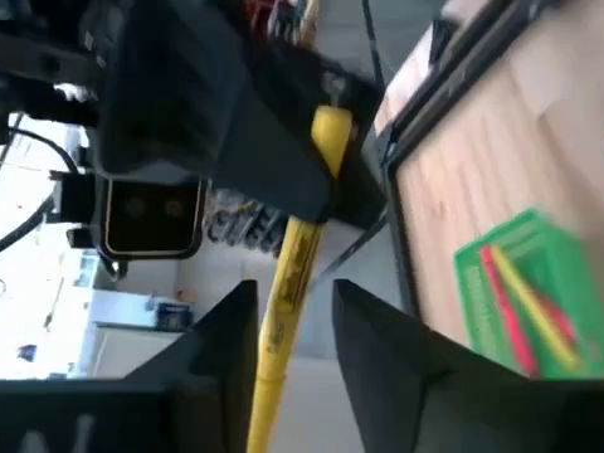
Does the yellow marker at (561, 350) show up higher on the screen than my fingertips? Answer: No.
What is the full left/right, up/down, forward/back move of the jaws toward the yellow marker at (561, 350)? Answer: Right: 26.4 centimetres; down: 17.3 centimetres; forward: 21.3 centimetres.
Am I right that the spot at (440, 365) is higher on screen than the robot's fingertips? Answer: No.
